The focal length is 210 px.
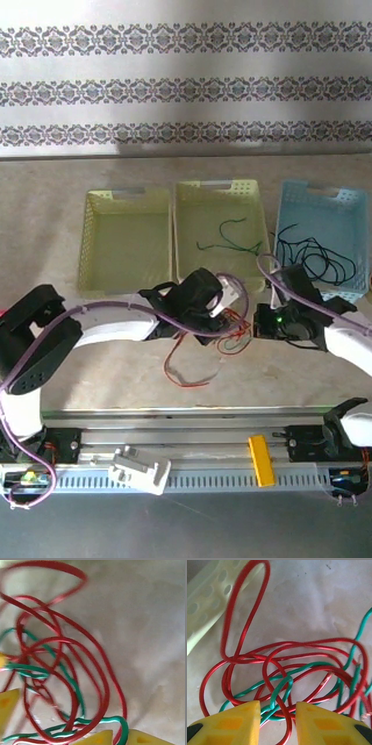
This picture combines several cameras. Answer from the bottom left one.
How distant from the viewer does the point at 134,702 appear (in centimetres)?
13.4

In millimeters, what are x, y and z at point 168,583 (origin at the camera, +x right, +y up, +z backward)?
(45, 41, -123)

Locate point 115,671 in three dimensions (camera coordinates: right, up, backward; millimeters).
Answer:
(15, -13, -140)

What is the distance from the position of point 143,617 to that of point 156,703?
0.179 ft

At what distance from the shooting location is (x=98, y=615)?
144 millimetres

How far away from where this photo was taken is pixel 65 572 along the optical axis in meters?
0.15

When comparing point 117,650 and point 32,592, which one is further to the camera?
point 32,592

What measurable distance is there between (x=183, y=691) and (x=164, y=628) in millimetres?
39

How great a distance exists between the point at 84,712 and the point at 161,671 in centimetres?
6.1

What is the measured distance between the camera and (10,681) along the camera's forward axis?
17.7cm

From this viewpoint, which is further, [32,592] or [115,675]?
[32,592]

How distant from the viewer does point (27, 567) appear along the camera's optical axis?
168mm

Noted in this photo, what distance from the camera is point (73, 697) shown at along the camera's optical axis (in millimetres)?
136

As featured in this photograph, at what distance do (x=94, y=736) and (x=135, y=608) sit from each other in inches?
3.29

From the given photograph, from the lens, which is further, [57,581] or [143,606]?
[57,581]

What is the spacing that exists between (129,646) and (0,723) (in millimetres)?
86

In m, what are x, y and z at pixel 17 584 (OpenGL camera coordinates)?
(-0.058, 0.053, -0.173)

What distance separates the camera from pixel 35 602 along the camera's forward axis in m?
0.17

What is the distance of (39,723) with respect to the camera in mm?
169

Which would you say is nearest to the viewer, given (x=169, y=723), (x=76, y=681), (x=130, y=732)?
(x=130, y=732)

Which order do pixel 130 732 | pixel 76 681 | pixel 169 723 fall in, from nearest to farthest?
pixel 130 732
pixel 169 723
pixel 76 681

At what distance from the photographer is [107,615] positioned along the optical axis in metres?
0.14

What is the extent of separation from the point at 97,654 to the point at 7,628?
8.2 cm
